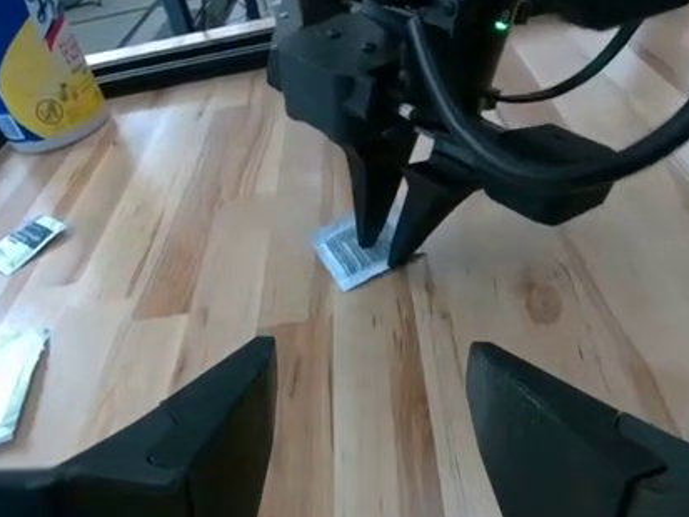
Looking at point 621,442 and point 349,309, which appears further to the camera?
point 349,309

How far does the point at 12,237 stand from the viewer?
1.364 feet

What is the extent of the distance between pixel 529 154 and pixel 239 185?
258 mm

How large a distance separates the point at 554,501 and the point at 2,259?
1.426 ft

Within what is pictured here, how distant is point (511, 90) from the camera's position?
464 mm

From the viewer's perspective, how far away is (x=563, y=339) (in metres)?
0.260

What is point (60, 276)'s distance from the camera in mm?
374

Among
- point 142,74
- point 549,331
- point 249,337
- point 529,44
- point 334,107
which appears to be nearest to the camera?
point 334,107

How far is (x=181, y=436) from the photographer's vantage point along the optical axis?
0.064 metres

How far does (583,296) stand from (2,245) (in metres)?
0.410

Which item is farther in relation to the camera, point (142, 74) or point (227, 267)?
point (142, 74)

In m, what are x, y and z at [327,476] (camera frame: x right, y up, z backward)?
(-0.007, -0.093, -0.227)

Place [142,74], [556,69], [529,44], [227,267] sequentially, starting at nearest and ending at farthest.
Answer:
[227,267] < [556,69] < [529,44] < [142,74]

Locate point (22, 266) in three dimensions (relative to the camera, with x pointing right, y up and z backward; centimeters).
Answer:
(-23.8, -0.6, -39.2)

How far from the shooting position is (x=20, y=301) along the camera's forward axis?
1.180ft

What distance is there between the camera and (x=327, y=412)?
0.251 m

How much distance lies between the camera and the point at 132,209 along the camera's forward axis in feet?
1.391

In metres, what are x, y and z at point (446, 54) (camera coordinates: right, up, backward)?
(0.043, 0.086, -0.231)

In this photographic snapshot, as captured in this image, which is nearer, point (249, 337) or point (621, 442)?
point (621, 442)

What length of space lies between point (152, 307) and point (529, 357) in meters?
0.221

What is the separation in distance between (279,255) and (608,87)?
0.978 feet

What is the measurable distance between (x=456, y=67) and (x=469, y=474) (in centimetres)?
17.1

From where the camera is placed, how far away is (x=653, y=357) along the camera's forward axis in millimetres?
243
